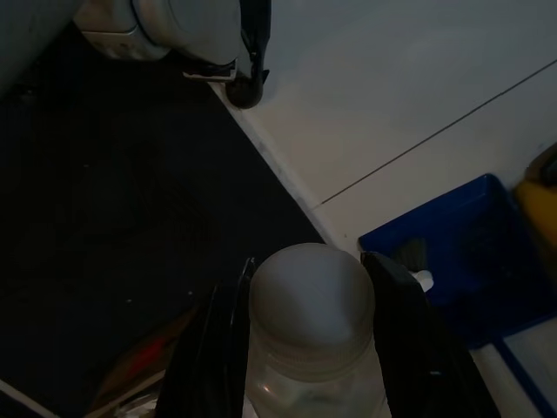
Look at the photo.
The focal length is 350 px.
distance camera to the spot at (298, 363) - 9.1 centimeters
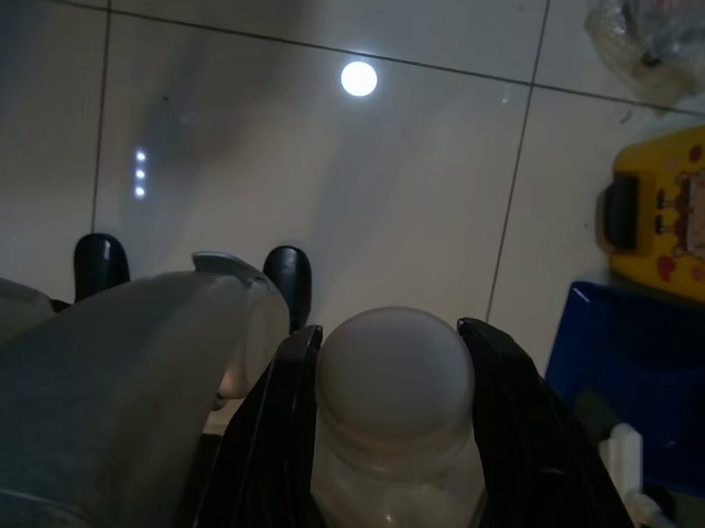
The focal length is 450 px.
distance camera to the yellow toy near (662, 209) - 51.9 centimeters
